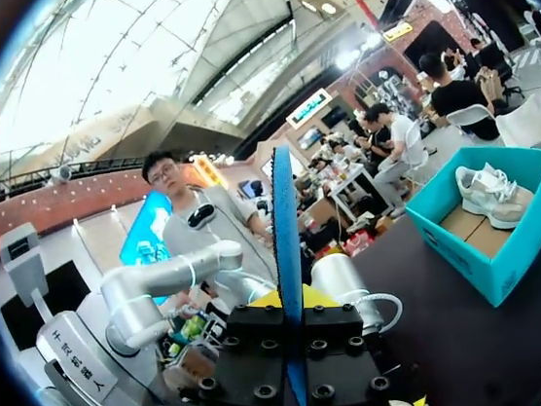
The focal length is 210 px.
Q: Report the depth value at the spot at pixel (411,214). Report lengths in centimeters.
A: 46.1
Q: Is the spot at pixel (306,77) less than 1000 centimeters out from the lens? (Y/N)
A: Y
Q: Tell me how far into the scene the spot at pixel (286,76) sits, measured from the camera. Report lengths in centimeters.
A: 589.3
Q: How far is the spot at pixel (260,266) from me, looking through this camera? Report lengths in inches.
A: 38.2
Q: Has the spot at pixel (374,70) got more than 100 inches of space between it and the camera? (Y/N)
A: Y
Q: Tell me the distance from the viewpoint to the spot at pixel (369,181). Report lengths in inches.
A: 91.6
